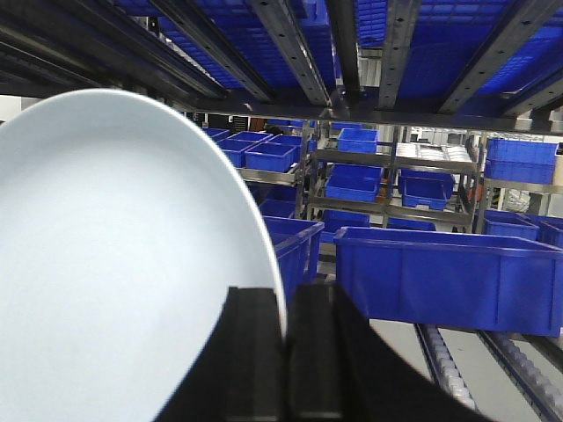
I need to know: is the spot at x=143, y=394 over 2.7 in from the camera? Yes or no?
yes
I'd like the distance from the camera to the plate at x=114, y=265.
Estimated at 16.4 cm.
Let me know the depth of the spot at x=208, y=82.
Depth: 104.8 cm.
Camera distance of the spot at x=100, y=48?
Around 75.9 cm.
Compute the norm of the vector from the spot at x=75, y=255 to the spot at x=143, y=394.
It's about 5.8 cm.
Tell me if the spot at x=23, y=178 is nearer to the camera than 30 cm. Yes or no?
yes
